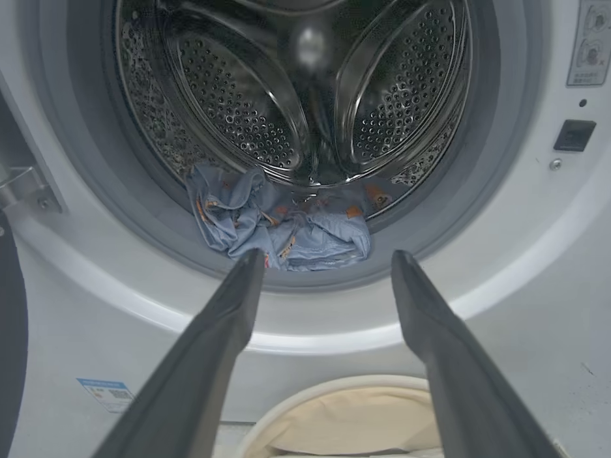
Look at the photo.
**Question:** how far away is the surface at (458, 171) from the surface at (263, 45)
Measure in mm. Digits only.
**Answer:** 467

**Question:** The surface at (134, 324) is how far from the camera? Measure in mm. Digits only.
**Answer:** 367

**Question:** The surface at (298, 26): how much farther than the surface at (458, 171)? Measure in mm. Digits only.
**Answer:** 297

**Question:** Which is closest to the camera between the surface at (492, 141) and the surface at (220, 186)?
**Answer:** surface at (492, 141)

**Question:** How far off is the surface at (298, 26) from the surface at (220, 186)? Measure in mm. Digits only.
**Answer:** 358

